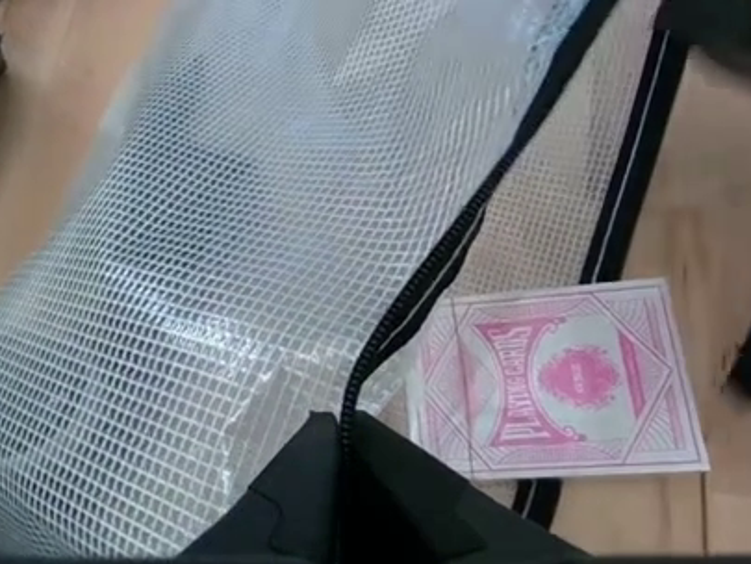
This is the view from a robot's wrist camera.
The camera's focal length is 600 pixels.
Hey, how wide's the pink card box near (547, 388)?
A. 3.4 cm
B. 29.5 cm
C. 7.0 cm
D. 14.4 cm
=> C.
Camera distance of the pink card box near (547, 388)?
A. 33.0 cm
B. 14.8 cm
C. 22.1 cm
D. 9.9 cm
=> C.
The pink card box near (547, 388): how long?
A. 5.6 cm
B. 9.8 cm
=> B.
